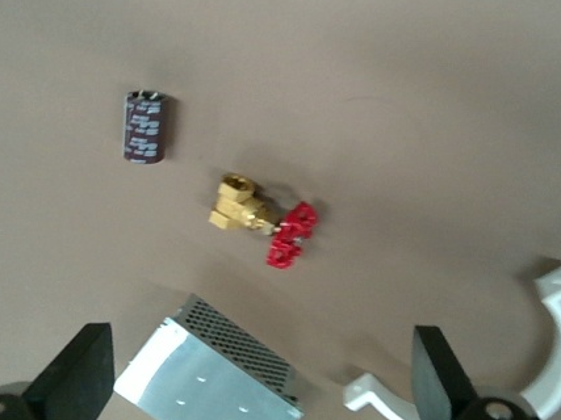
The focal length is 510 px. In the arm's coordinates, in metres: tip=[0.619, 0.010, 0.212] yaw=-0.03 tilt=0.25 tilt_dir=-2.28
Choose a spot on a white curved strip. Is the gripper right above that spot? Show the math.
White curved strip: pixel (548, 391)
Where the gripper would land: (326, 165)
Gap right in the picture ≈ 0.164 m
Gap up in the picture ≈ -0.164 m
Picture right, in the arm's axes = (cos(yaw), sin(yaw)) = (cos(-0.03), sin(-0.03)) = (1.000, -0.030)
Picture up, in the arm's axes = (-sin(yaw), cos(yaw)) = (0.030, 1.000)
Move = gap right · picture right + gap up · picture up = 0.164 · (1.000, -0.030) + (-0.164) · (0.030, 1.000) = (0.159, -0.169) m
Goal = tip + move = (0.619, 0.010) + (0.159, -0.169) = (0.778, -0.159) m
Length of the move = √(0.159² + (-0.169)²) = 0.232 m
Lined up (within 0.02 m)? 0.232 ≥ 0.02, so no
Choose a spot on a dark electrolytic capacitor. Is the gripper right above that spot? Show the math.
Dark electrolytic capacitor: pixel (146, 108)
Where the gripper would land: (326, 165)
Gap right in the picture ≈ -0.121 m
Gap up in the picture ≈ 0.045 m
Picture right, in the arm's axes = (cos(yaw), sin(yaw)) = (cos(-0.03), sin(-0.03)) = (1.000, -0.030)
Picture up, in the arm's axes = (-sin(yaw), cos(yaw)) = (0.030, 1.000)
Move = gap right · picture right + gap up · picture up = -0.121 · (1.000, -0.030) + 0.045 · (0.030, 1.000) = (-0.120, 0.049) m
Goal = tip + move = (0.619, 0.010) + (-0.120, 0.049) = (0.499, 0.059) m
Length of the move = √((-0.120)² + 0.049²) = 0.130 m
Lined up (within 0.02 m)? 0.130 ≥ 0.02, so no
